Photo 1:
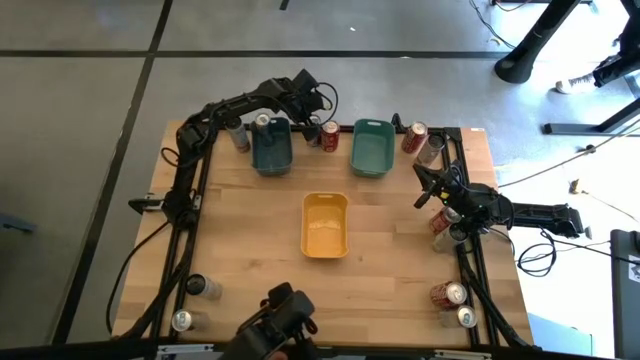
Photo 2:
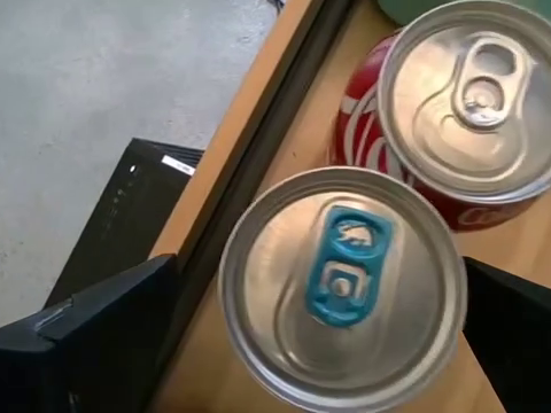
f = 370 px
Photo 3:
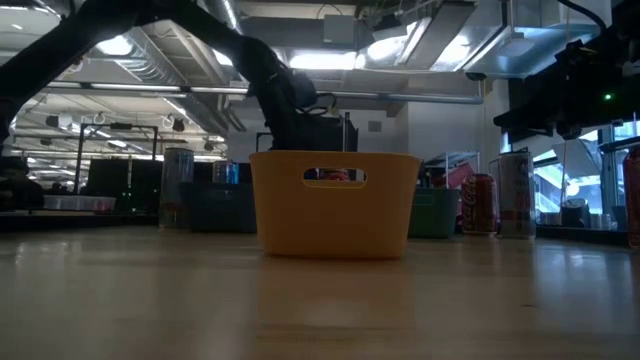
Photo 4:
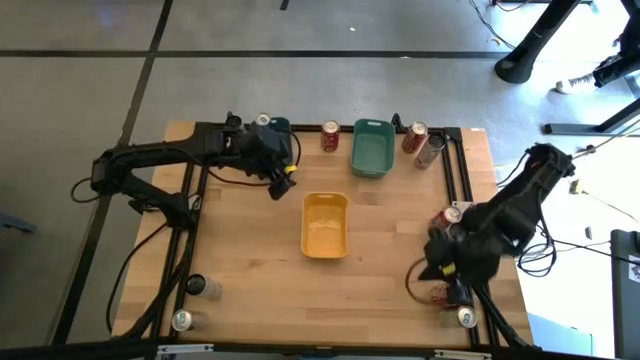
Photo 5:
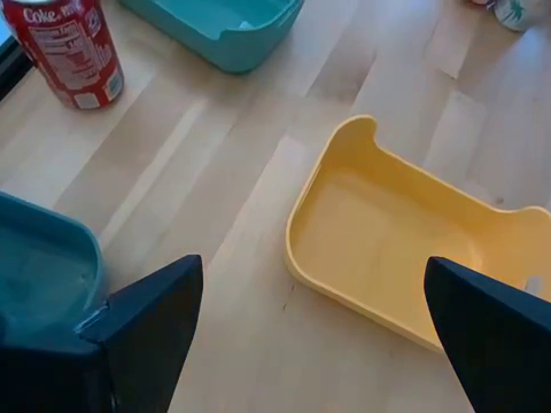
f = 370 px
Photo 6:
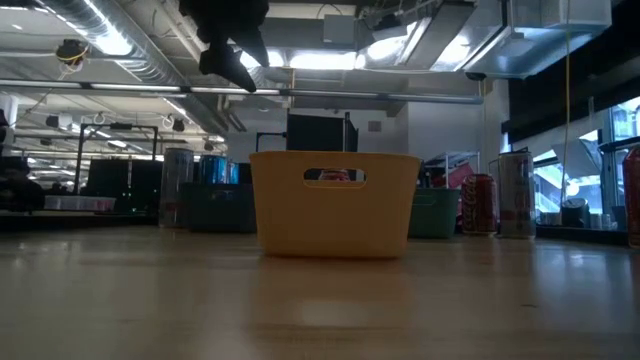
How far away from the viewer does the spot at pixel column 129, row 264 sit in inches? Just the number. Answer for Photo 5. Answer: 12.3
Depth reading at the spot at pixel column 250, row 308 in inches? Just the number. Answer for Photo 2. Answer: 3.2
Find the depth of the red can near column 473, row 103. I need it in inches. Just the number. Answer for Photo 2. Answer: 3.7
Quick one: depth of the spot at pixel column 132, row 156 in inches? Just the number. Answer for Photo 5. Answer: 13.4
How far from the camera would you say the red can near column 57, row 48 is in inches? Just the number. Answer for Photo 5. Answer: 10.4
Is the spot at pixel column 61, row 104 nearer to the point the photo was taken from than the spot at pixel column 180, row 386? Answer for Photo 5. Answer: No
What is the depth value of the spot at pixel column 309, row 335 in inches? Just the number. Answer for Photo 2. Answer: 3.1
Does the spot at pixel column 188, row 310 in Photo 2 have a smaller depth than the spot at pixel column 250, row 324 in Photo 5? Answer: Yes
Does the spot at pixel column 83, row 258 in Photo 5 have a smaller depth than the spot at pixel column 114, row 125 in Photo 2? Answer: Yes
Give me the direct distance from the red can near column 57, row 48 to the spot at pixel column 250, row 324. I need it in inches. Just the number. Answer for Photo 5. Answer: 10.2
